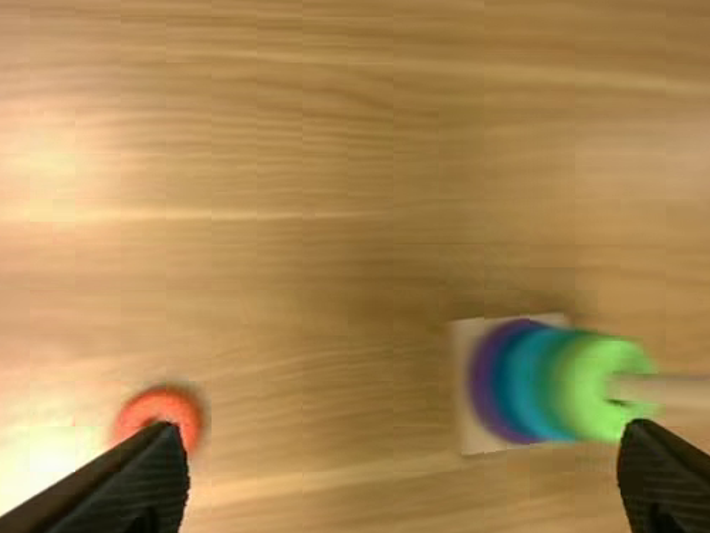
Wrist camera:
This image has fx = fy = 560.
Please tell me the depth of the surface at (172,144) as seen from the camera.
A. 7in B. 29in C. 14in D. 60in
C

Would you say the surface at (102,303) sits under 17in away from the camera?
A. Yes B. No
A

How much distance separates the camera from the surface at (372,462)?
A. 6in B. 14in
B

From the camera, how far is the surface at (516,287)?
A. 35in B. 15in C. 23in
B

Could you estimate how far the surface at (560,61) is from the camera?
A. 17in B. 9in C. 3in D. 5in
A

How far away from the viewer does the surface at (141,330) sit?
A. 13in B. 3in C. 27in D. 6in
A

the camera and the surface at (555,365) less than 30in apart?
A. Yes B. No
A

